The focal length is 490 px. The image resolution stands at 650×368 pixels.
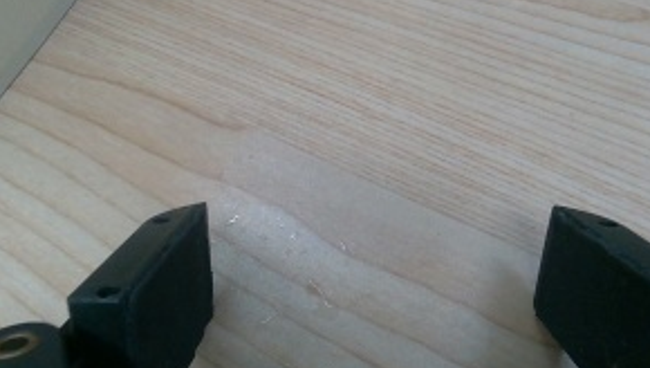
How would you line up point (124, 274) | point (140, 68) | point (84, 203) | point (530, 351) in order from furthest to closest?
point (140, 68) → point (84, 203) → point (530, 351) → point (124, 274)

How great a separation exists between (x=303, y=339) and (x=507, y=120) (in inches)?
3.07

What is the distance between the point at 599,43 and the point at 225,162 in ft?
0.37

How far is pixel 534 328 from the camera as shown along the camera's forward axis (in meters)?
0.10

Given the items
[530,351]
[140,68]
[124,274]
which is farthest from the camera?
[140,68]

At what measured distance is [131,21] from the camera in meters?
0.15

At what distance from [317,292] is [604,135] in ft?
0.28

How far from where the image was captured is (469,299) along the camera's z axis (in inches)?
4.06

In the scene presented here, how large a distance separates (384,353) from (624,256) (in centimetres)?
4.8

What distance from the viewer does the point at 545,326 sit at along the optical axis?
9.8 centimetres

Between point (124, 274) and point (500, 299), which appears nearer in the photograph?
point (124, 274)

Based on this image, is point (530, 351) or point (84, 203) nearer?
point (530, 351)

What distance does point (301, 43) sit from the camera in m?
0.15

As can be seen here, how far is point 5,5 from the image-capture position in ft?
0.47

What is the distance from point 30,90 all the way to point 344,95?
8.7 centimetres

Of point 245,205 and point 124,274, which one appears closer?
point 124,274

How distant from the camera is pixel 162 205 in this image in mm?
117

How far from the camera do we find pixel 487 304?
0.10 metres

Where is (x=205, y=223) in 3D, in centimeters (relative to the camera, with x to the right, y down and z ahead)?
(-2.2, 0.7, 8.8)

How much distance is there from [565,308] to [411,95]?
0.235 feet

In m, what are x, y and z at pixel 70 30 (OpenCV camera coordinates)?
(-0.077, -0.046, 0.151)

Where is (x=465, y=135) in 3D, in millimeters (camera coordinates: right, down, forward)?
(36, -12, 127)

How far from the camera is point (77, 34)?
0.490 feet
